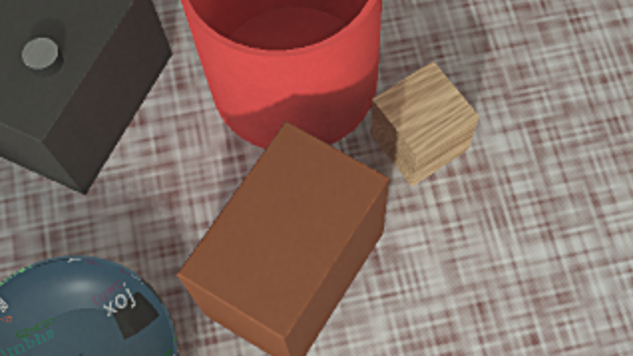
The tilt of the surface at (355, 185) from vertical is 90°.
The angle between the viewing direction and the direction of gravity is 24°.
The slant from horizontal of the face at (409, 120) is 0°.
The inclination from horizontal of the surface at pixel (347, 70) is 90°.
